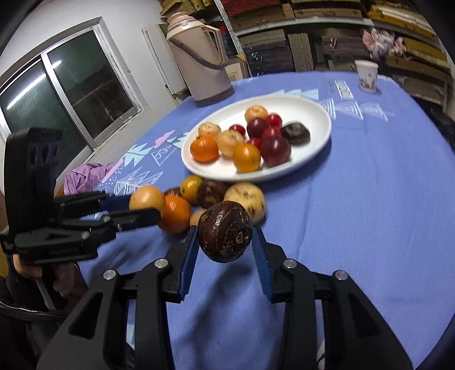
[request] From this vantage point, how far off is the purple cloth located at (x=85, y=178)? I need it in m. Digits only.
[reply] 0.76
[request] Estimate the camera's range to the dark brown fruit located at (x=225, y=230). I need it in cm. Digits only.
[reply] 11
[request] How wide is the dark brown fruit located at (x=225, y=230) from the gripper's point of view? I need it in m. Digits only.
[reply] 0.04
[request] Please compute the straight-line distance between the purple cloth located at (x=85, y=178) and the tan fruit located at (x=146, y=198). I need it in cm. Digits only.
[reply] 93
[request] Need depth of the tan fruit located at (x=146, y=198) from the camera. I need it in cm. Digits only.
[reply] 16
